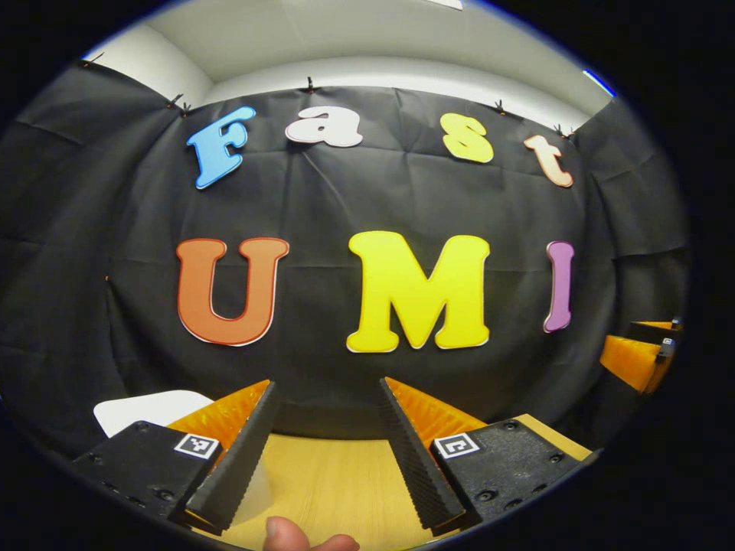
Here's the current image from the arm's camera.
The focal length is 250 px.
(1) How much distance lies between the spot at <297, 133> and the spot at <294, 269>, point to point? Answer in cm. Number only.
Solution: 47.2
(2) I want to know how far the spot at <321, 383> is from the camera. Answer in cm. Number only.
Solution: 48.2
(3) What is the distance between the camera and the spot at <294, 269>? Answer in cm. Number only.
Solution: 52.7
